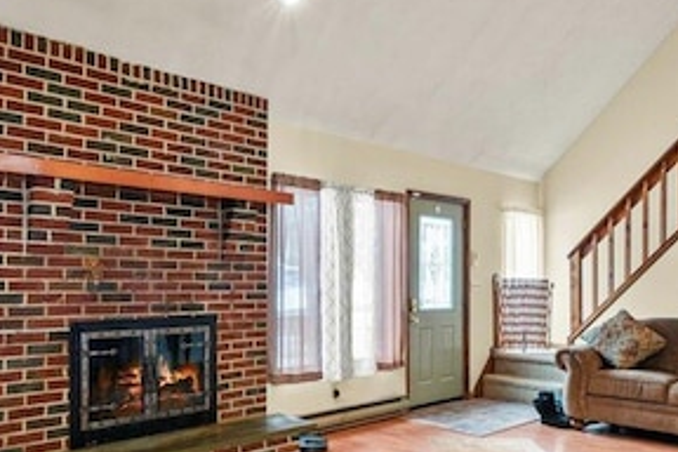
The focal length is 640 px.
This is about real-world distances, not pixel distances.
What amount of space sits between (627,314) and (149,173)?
13.9 ft

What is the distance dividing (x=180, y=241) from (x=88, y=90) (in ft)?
3.55

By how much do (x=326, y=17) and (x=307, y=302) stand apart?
6.82ft

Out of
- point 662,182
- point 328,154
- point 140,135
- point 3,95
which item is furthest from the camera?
point 662,182

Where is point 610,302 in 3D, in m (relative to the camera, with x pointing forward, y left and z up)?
(6.57, -2.66, -0.79)

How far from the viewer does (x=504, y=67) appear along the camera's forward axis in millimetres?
5777

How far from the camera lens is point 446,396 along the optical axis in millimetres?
6329

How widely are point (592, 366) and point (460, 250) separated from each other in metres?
1.73

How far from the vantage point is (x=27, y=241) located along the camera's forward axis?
3391 mm

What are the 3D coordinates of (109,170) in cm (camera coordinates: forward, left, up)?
(358, 132, 31)

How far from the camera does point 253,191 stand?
4.30 metres

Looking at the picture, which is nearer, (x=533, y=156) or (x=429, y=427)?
(x=429, y=427)

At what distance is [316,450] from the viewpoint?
4432 mm

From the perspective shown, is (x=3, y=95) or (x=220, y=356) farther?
(x=220, y=356)

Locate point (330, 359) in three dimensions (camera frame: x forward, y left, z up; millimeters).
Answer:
(5132, 86, -1098)

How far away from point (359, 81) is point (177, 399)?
8.98ft

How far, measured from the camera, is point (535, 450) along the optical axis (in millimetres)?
4685

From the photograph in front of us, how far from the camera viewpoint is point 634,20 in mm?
6257

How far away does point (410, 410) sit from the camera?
5.90 metres

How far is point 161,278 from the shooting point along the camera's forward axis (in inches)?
158

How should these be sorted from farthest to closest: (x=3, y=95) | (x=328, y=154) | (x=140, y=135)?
(x=328, y=154), (x=140, y=135), (x=3, y=95)

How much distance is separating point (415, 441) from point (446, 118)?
286 cm

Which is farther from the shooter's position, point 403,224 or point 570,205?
point 570,205
